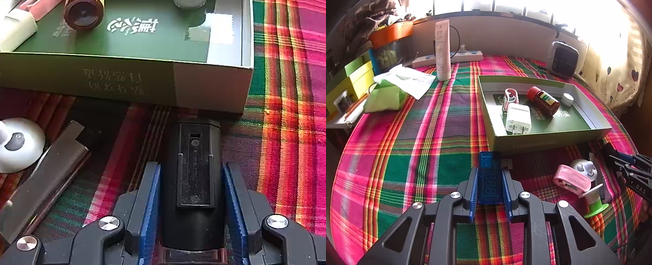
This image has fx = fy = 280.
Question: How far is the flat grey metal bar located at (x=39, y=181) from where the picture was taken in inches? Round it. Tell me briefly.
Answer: Roughly 5 in from the viewpoint.

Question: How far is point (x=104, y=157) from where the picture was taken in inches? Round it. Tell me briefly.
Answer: Roughly 6 in from the viewpoint.

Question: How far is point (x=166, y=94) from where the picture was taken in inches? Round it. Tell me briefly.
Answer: Roughly 6 in from the viewpoint.

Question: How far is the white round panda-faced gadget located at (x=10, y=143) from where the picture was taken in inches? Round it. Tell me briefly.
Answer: Roughly 5 in from the viewpoint.

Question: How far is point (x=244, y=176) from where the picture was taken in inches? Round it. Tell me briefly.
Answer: Roughly 5 in from the viewpoint.

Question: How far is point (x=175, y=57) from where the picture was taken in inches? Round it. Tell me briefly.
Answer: Roughly 7 in from the viewpoint.

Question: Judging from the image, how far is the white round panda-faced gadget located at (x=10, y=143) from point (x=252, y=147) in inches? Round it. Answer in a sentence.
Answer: That's roughly 5 in.

